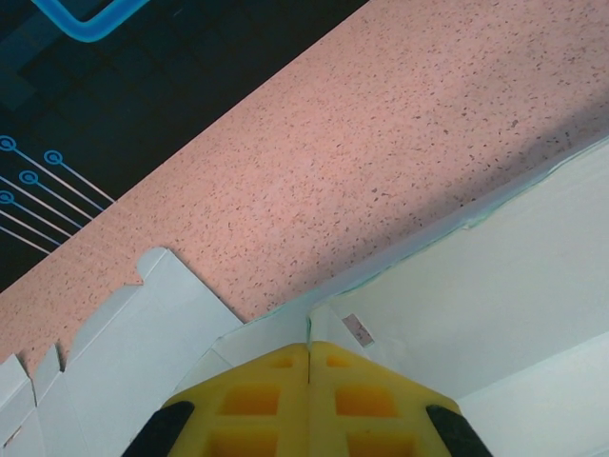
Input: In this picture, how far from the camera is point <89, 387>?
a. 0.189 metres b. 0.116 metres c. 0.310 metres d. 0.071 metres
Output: c
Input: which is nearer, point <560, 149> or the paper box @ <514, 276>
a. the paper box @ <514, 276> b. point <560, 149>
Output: a
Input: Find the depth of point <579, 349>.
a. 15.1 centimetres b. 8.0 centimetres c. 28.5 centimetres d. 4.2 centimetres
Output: a
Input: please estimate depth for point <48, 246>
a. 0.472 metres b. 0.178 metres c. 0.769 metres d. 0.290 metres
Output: a
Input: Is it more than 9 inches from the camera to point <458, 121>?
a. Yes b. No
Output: a
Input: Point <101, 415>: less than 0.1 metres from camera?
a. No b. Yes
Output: a
